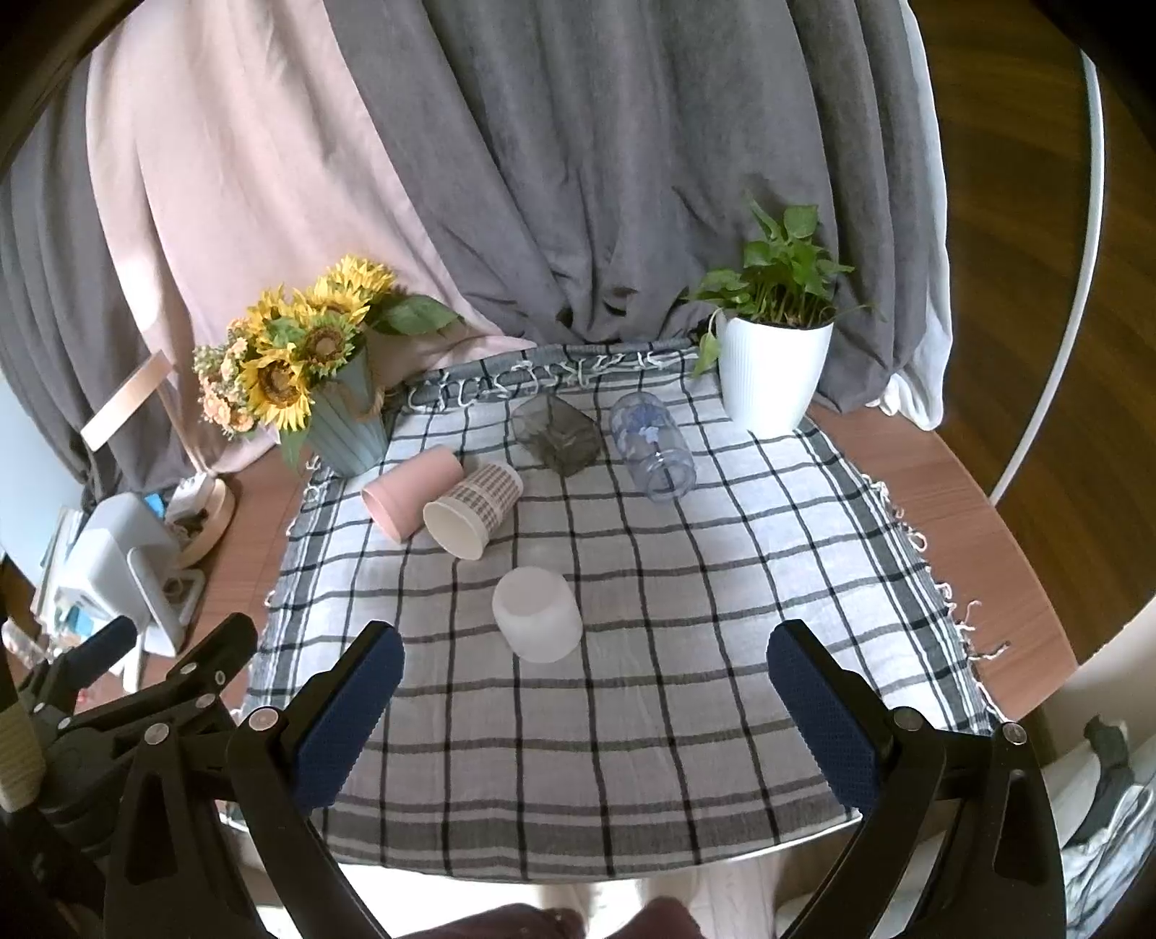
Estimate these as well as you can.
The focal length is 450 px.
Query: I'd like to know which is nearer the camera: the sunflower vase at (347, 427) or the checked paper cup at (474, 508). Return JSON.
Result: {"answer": "checked paper cup"}
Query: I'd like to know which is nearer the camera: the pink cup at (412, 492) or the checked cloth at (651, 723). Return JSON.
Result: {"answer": "checked cloth"}
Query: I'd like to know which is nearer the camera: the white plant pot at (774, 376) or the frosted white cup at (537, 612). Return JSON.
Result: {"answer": "frosted white cup"}
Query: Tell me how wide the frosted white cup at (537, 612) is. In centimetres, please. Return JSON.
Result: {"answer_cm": 6.2}
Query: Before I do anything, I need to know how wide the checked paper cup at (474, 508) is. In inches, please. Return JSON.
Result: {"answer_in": 2.3}
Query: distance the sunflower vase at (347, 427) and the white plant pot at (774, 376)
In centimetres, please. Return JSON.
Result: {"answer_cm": 51.2}
